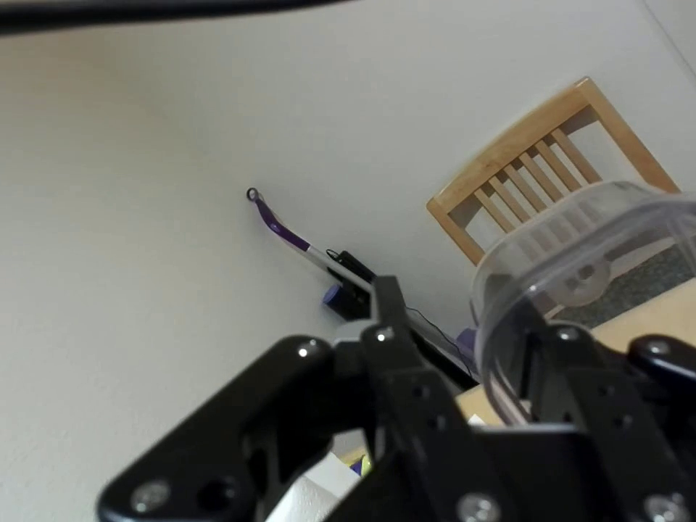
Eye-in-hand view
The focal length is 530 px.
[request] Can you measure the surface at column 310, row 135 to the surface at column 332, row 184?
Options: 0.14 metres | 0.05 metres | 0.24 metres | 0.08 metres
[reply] 0.14 metres
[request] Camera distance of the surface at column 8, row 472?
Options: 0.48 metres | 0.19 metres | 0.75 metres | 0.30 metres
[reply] 0.75 metres
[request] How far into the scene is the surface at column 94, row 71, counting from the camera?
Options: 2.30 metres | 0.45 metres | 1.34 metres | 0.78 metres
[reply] 1.34 metres
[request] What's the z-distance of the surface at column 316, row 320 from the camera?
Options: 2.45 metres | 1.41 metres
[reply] 1.41 metres
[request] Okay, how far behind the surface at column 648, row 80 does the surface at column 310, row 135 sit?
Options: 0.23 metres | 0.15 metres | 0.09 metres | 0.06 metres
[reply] 0.23 metres
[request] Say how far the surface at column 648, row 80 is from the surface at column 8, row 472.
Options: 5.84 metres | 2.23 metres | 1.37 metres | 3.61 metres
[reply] 1.37 metres
